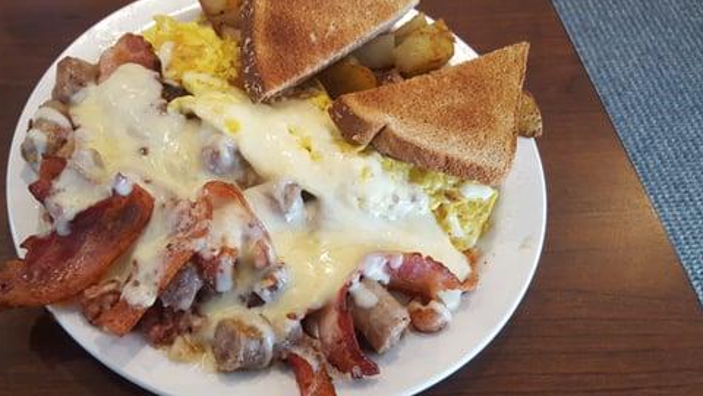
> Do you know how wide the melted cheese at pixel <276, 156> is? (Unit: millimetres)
119 millimeters
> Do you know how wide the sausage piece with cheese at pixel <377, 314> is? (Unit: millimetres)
22 millimeters
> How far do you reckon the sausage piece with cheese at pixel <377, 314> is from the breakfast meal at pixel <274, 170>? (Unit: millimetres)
81 millimeters
